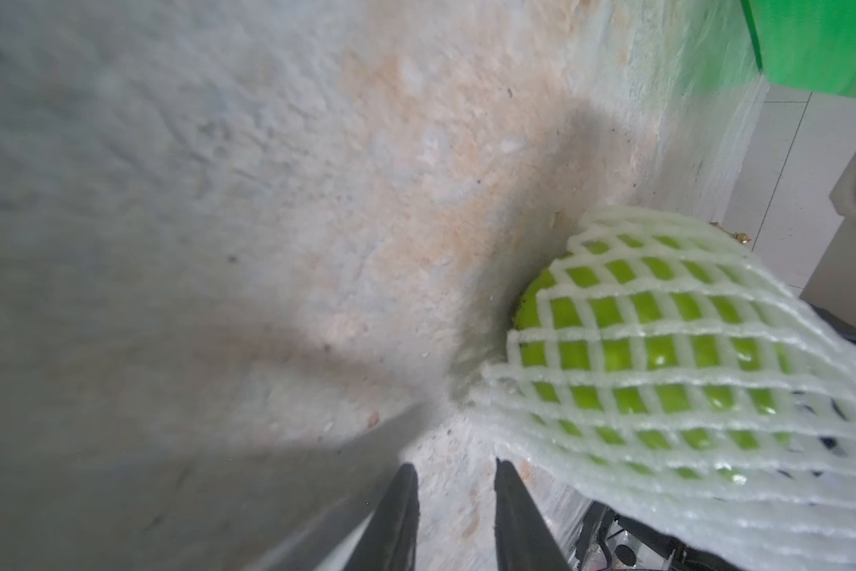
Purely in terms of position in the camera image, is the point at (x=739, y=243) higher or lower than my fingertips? higher
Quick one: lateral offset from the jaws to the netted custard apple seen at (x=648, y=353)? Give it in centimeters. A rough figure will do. right: 4 centimeters
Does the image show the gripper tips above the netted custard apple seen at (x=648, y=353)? no
